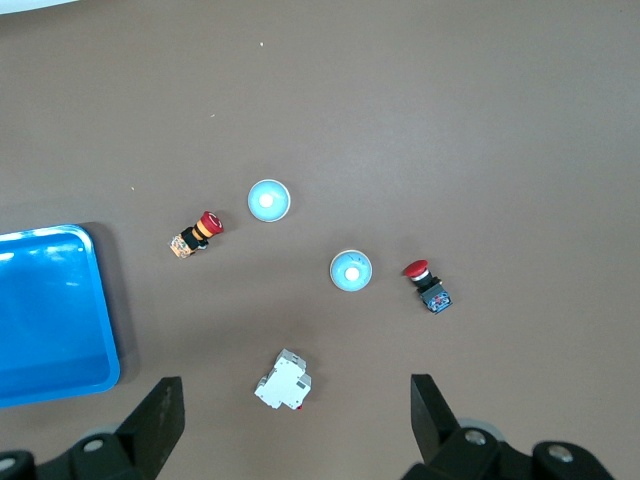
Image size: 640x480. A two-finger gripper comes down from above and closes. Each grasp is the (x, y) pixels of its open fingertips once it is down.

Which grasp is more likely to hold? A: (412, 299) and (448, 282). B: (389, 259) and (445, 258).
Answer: A

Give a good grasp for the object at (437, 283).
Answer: [[411, 294], [443, 274]]

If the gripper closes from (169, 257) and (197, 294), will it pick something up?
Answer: No

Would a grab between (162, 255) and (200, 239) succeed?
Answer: No

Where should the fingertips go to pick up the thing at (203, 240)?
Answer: [[188, 221], [212, 251]]

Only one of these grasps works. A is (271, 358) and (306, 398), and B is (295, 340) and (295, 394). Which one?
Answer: A

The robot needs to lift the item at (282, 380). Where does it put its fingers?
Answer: [[258, 372], [313, 384]]

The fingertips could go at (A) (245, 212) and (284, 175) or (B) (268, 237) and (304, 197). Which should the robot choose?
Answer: A

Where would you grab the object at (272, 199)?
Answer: [[268, 226], [271, 174]]

